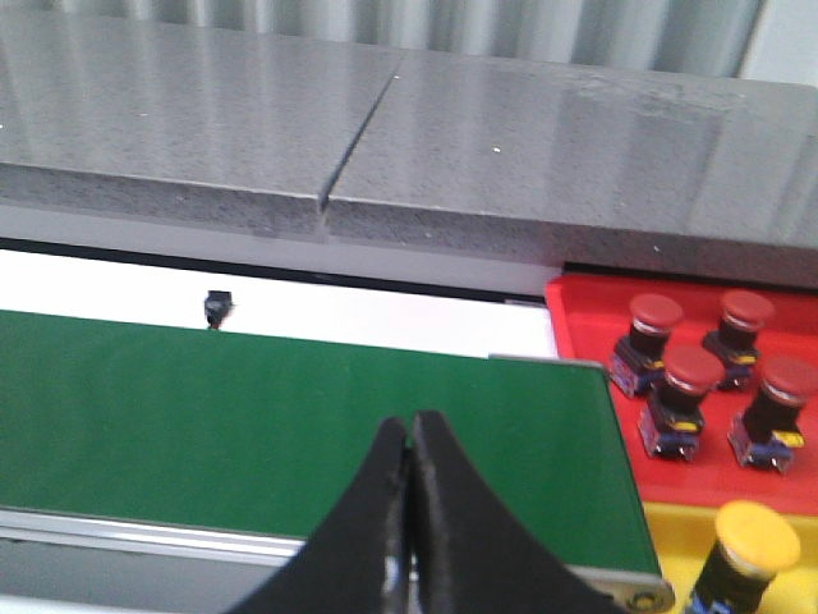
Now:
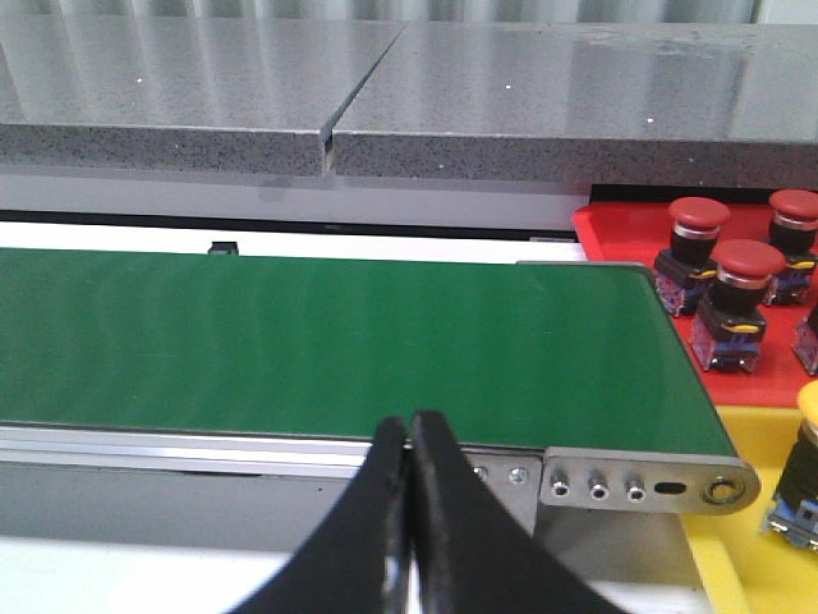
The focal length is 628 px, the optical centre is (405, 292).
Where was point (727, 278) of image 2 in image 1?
[673, 382]
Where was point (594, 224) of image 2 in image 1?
[564, 296]
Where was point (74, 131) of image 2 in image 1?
[83, 176]
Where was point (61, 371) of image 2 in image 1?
[77, 455]
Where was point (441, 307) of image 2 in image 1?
[418, 402]
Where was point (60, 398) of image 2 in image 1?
[77, 485]
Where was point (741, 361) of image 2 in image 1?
[682, 450]
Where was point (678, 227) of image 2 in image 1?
[636, 321]
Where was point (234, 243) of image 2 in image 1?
[228, 293]
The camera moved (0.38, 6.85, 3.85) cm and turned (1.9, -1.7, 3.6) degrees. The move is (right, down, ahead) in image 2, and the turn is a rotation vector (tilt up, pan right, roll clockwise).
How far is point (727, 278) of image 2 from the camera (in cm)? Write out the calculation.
Same point in image 1: (673, 382)
Lens distortion: small
Corrected for the turn = (673, 382) rotated by (-1.9, 1.7, -3.6) degrees = (703, 387)
Parallax in y = 387 - 278 = 109 px
Pixels from centre = 387 - 292 = 95 px
Depth = (focal length · move down - pixels from centre · move ahead) / parallax = (628 · 6.85 - 95 · 3.85) / 109 = (4301.8 - 365.75) / 109 = 3936.05 / 109 = 36.1 cm
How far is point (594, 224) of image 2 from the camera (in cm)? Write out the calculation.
Same point in image 1: (564, 296)
Lens distortion: small
Corrected for the turn = (564, 296) rotated by (-1.9, 1.7, -3.6) degrees = (585, 306)
Parallax in y = 306 - 224 = 82 px
Pixels from centre = 306 - 292 = 14 px
Depth = (focal length · move down - pixels from centre · move ahead) / parallax = (628 · 6.85 - 14 · 3.85) / 82 = (4301.8 - 53.9) / 82 = 4247.9 / 82 = 51.8 cm
